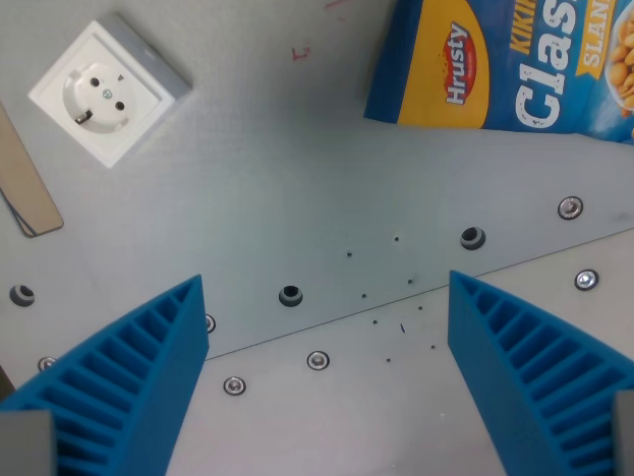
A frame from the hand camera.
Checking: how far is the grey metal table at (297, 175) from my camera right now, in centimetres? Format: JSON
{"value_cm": 42.8}
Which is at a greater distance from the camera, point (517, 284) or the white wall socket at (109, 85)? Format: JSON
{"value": "point (517, 284)"}
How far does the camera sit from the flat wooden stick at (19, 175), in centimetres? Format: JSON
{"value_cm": 42.5}
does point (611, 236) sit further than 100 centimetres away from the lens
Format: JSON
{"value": false}
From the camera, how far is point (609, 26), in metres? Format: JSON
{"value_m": 0.371}
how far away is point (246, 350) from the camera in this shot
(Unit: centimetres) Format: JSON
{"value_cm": 48.5}
